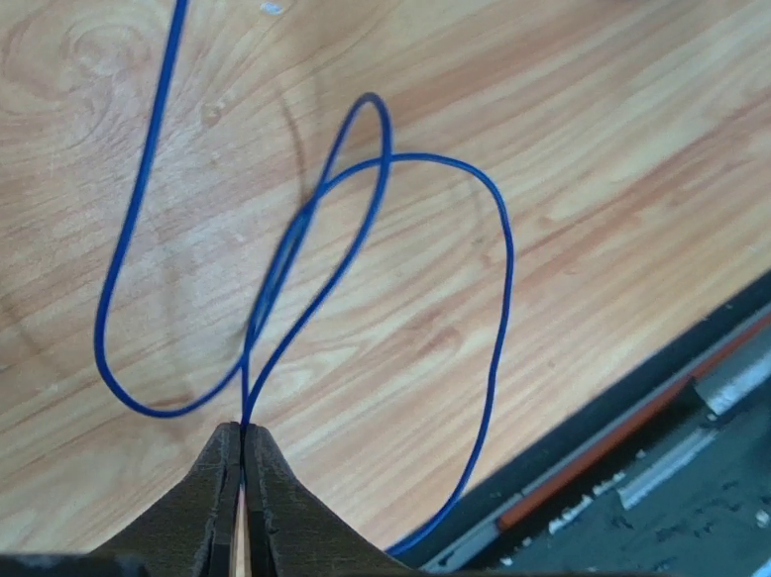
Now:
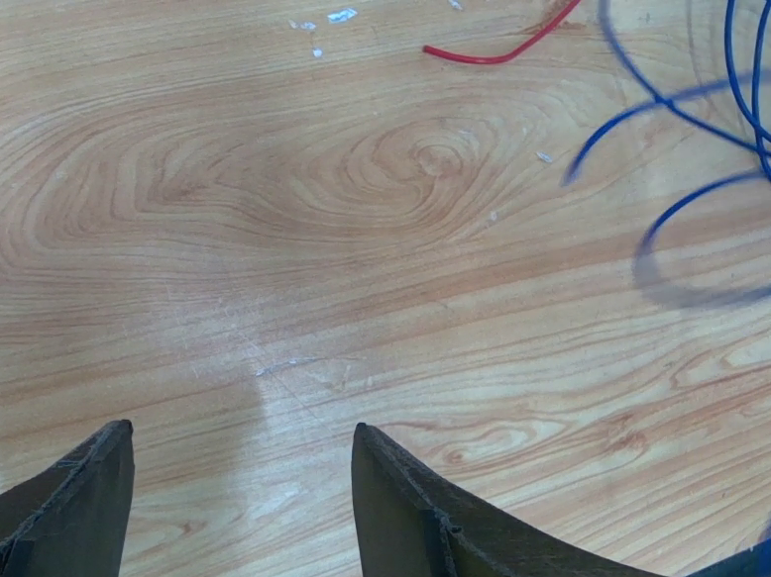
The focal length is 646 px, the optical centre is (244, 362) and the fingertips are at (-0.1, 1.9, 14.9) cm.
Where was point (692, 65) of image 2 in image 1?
out of view
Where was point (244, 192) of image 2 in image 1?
out of view
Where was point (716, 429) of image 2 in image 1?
[539, 298]
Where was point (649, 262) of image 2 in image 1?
[436, 124]
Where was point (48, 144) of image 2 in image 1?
out of view
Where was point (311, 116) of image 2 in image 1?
out of view
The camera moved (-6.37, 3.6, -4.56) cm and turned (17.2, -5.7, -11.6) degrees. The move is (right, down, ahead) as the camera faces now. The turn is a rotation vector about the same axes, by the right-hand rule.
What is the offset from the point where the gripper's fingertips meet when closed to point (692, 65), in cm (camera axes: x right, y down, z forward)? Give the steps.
Match in image 1: out of view, so can't triangulate
Estimated depth: about 22.0 cm
Right of the camera: about 15.5 cm
Down from the camera: about -10.3 cm
Offset = (right, down, depth) - fingertips = (15.5, -10.3, 22.0) - (-0.1, 1.9, 14.9) = (15.6, -12.2, 7.1) cm
Is that point where the fingertips would close? no
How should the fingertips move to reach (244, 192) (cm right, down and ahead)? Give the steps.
Match in image 1: out of view, so can't triangulate
Estimated depth: about 18.0 cm
Right of the camera = (x - centre x) * depth / focal length = (244 - 244) * 18.0 / 646 = 0.0 cm
Down from the camera = (y - centre y) * depth / focal length = (192 - 362) * 18.0 / 646 = -4.7 cm
Offset = (right, down, depth) - fingertips = (0.0, -4.7, 18.0) - (-0.1, 1.9, 14.9) = (0.1, -6.6, 3.1) cm
Is that point where the fingertips would close? no
